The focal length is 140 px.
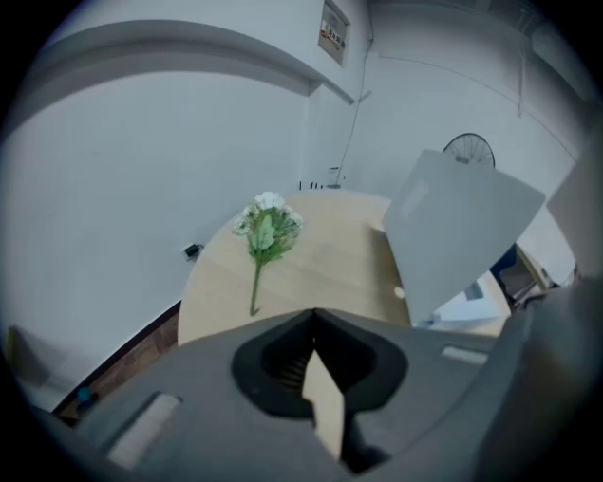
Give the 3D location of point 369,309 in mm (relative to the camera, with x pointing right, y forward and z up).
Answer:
(121, 226, -123)

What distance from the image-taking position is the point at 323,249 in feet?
1.124

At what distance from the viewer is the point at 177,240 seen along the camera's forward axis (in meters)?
0.653

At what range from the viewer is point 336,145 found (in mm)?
1305

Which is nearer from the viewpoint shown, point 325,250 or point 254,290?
point 254,290

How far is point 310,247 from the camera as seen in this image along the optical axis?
34.5 centimetres

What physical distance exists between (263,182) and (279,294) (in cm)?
93.8

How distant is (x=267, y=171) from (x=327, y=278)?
94.5 cm

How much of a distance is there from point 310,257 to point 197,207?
2.387 feet

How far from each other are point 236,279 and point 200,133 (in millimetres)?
733

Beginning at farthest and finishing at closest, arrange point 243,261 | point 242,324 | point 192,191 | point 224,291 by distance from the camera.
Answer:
point 192,191
point 243,261
point 224,291
point 242,324

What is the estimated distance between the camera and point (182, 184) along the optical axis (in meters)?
0.564

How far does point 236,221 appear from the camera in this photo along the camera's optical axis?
350 millimetres

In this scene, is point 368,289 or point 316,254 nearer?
point 368,289

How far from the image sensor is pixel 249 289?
242 millimetres

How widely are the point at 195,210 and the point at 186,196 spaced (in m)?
0.091

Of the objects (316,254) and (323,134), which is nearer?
(316,254)

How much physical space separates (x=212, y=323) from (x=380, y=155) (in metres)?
1.865

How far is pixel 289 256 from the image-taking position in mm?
315

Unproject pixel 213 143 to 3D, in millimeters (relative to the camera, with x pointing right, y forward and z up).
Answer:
(-454, 585, 494)

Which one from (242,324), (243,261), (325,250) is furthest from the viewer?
(325,250)

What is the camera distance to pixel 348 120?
122.8 centimetres

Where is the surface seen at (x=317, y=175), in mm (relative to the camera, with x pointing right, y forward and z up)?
(157, 1338, 654)
